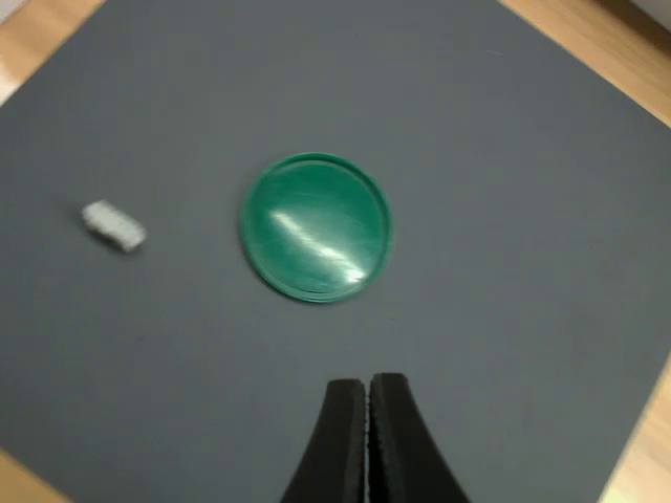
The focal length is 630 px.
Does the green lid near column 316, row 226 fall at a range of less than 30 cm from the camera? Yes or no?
No.
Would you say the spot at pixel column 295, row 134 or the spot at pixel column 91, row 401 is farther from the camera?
The spot at pixel column 295, row 134.
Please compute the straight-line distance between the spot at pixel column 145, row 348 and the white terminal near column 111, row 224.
6.8 cm.
